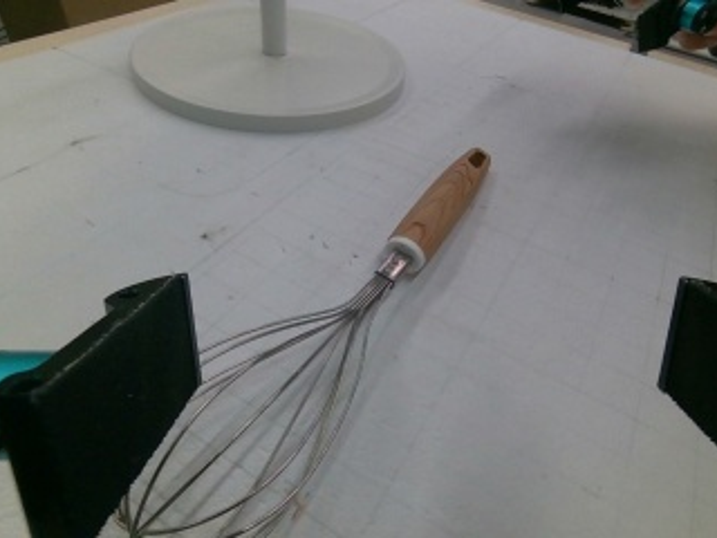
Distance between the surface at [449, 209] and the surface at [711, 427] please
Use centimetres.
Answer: 18 cm
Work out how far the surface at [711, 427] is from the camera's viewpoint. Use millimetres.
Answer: 78 mm
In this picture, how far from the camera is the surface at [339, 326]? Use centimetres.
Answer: 21 cm
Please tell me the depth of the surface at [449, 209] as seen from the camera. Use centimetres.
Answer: 25 cm
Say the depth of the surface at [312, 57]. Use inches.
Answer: 15 in
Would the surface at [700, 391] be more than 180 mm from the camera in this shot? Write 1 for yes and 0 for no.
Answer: 0
